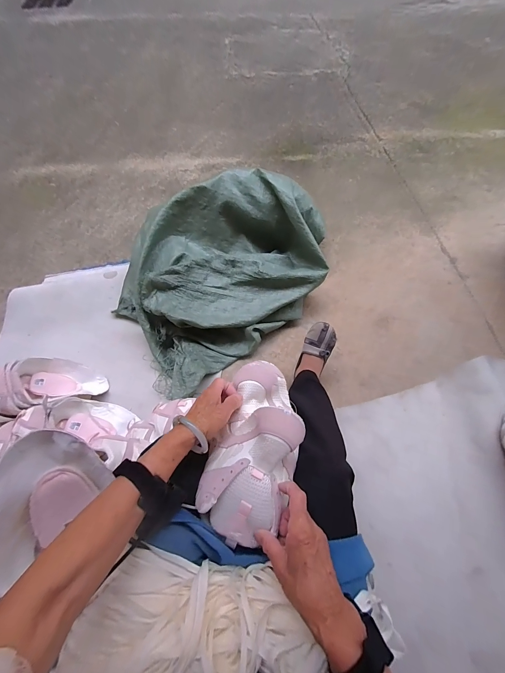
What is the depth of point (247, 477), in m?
0.335
